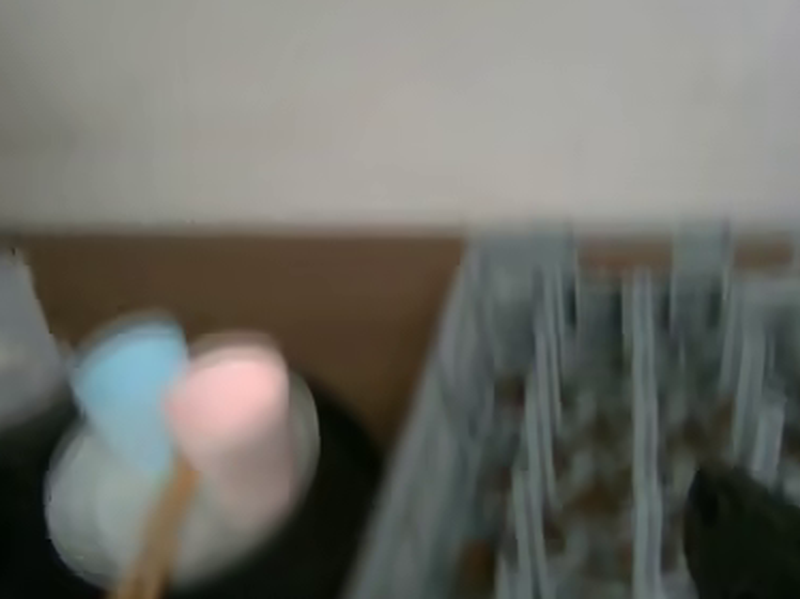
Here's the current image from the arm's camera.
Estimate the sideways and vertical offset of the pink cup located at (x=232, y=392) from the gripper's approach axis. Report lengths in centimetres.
Move 7.8 cm left and 20.3 cm down.

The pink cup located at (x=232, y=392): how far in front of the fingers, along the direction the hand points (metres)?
0.289 m or so.

